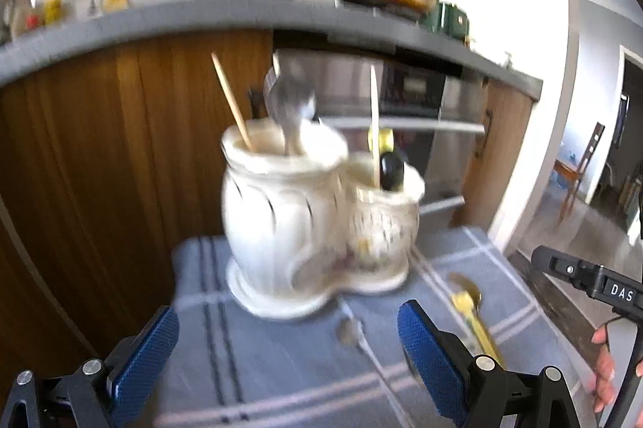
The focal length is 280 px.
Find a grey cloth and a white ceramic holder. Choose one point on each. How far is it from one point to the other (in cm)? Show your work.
Grey cloth: at (270, 420), depth ≈ 17.0 cm
White ceramic holder: at (310, 229), depth ≈ 17.8 cm
Difference across the image ≈ 14.2 cm
Depth difference = 17.8 - 17.0 = 0.8 cm
Total distance = sqrt(difference across the image^2 + depth difference^2) = sqrt(14.2^2 + 0.8^2) = 14.2 cm
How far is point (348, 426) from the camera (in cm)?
16.7
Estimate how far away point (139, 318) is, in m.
0.516
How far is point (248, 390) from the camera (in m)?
0.190
